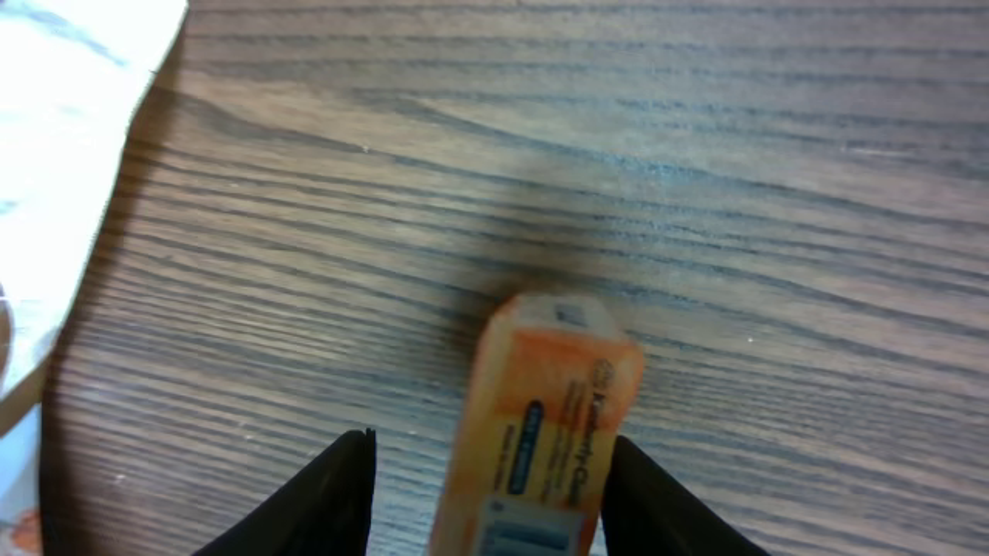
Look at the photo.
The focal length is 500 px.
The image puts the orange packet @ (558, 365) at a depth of eight centimetres.
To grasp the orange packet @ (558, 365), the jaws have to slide right.
